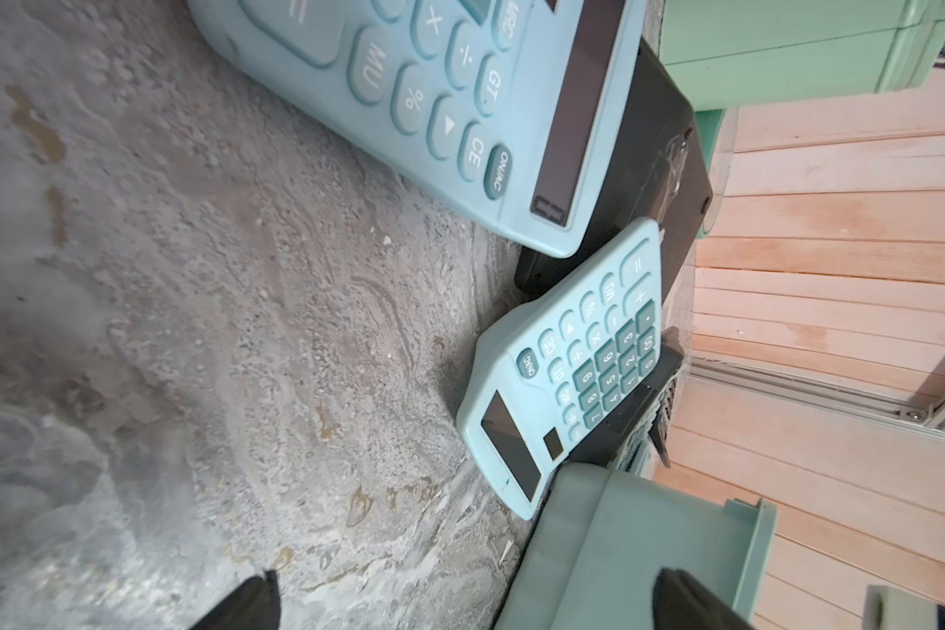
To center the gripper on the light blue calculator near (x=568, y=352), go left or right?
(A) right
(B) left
(A) right
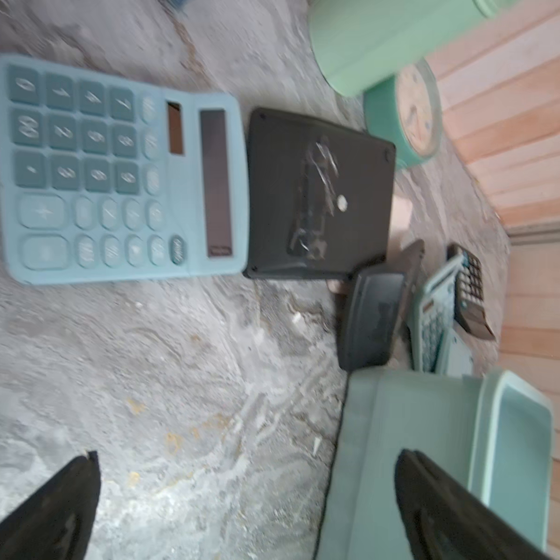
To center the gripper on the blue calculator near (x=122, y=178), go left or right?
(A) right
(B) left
(B) left
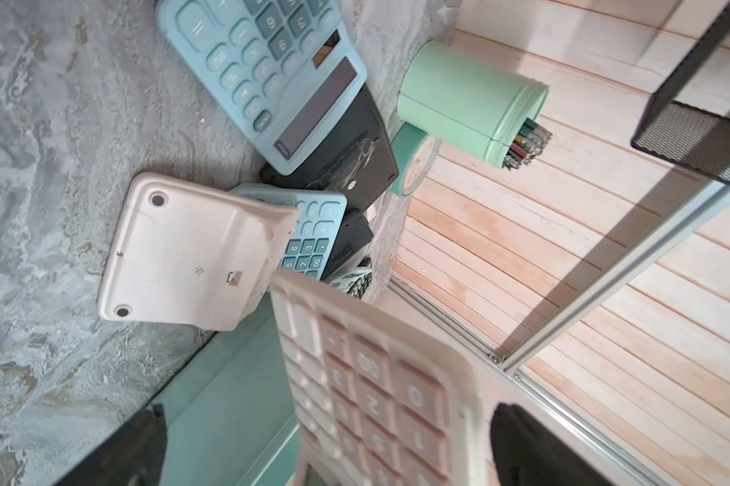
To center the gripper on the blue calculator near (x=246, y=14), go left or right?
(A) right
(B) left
(B) left
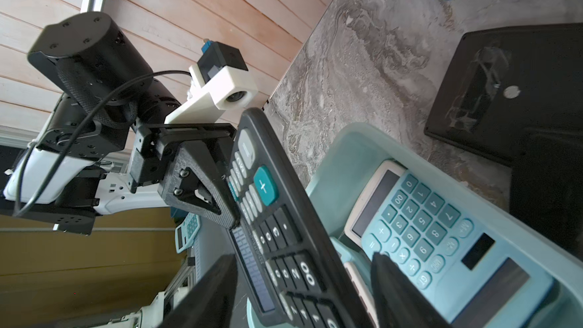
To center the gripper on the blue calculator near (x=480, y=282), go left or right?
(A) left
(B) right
(B) right
